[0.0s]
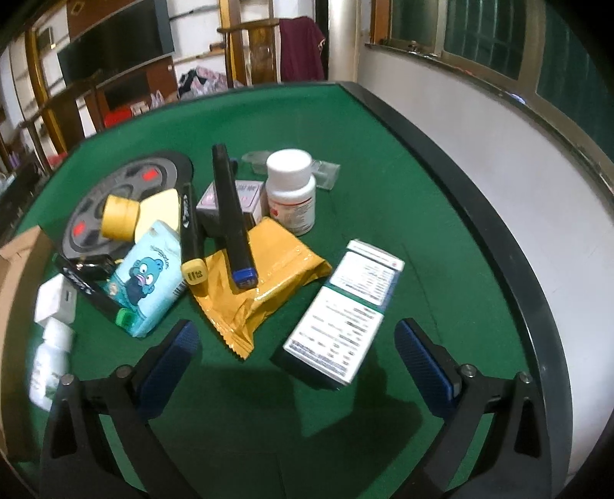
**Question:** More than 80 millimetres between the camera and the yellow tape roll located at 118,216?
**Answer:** Yes.

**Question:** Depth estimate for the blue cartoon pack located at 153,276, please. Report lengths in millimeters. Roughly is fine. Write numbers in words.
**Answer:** One hundred thirty-one millimetres.

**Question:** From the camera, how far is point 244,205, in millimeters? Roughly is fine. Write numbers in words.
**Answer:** One hundred fifty-six millimetres.

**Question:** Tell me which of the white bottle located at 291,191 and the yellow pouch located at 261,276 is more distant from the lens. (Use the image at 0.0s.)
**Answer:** The white bottle.

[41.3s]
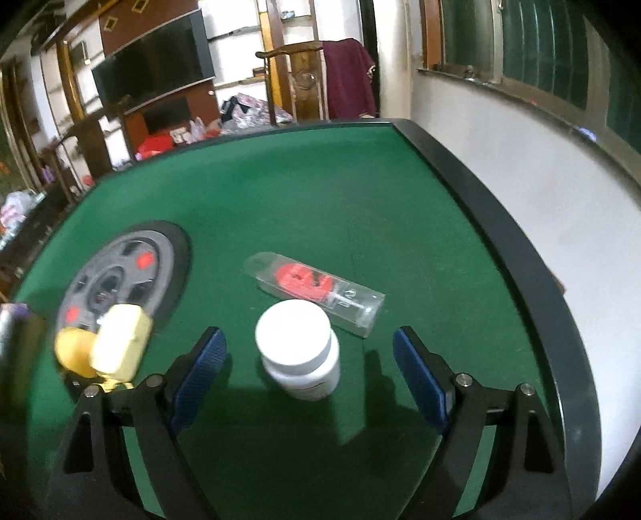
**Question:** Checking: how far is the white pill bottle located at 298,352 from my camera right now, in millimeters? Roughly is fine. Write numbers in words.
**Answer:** Eighty-seven millimetres.

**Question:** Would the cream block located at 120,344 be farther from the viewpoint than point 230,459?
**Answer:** Yes.

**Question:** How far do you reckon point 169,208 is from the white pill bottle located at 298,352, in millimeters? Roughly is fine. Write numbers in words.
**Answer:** Three hundred ten millimetres.

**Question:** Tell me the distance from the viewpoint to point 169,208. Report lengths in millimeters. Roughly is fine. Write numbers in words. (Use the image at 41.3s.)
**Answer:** Three hundred three millimetres.

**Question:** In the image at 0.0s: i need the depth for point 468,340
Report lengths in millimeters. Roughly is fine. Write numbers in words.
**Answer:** One hundred twenty-three millimetres.

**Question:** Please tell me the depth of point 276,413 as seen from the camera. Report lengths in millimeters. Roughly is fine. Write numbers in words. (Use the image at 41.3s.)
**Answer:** One hundred twenty-five millimetres.

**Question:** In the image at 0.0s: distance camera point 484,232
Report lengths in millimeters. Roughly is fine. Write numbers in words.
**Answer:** One hundred seventy-one millimetres.

